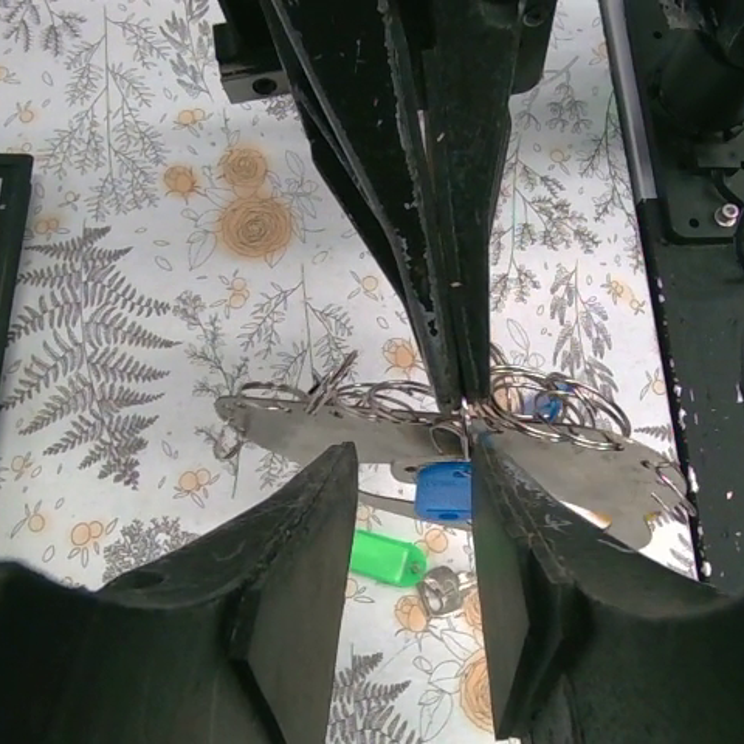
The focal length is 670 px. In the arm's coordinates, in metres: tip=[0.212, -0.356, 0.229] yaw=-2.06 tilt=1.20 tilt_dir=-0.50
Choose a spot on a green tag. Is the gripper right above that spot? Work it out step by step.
Green tag: pixel (388, 558)
Where the gripper would land: (392, 543)
Gap right in the picture ≈ -0.002 m
Gap up in the picture ≈ -0.008 m
Picture right, in the arm's axes = (cos(yaw), sin(yaw)) = (cos(-2.06), sin(-2.06)) = (-0.470, -0.883)
Picture up, in the arm's axes = (-sin(yaw), cos(yaw)) = (0.883, -0.470)
Move = gap right × picture right + gap up × picture up = -0.002 × (-0.470, -0.883) + (-0.008) × (0.883, -0.470) = (-0.006, 0.006) m
New position = tip + move = (0.212, -0.356) + (-0.006, 0.006) = (0.206, -0.350) m
Distance to move = √((-0.006)² + 0.006²) = 0.008 m
Lined up (within 0.02 m)? 0.008 < 0.02, so yes
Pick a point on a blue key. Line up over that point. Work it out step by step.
Blue key: pixel (444, 487)
Where the gripper would land: (392, 543)
Gap right in the picture ≈ 0.010 m
Gap up in the picture ≈ -0.002 m
Picture right, in the arm's axes = (cos(yaw), sin(yaw)) = (cos(-2.06), sin(-2.06)) = (-0.470, -0.883)
Picture up, in the arm's axes = (-sin(yaw), cos(yaw)) = (0.883, -0.470)
Move = gap right × picture right + gap up × picture up = 0.010 × (-0.470, -0.883) + (-0.002) × (0.883, -0.470) = (-0.006, -0.008) m
New position = tip + move = (0.212, -0.356) + (-0.006, -0.008) = (0.206, -0.364) m
Distance to move = √((-0.006)² + (-0.008)²) = 0.010 m
Lined up before the move (within 0.02 m)? 0.010 < 0.02, so yes
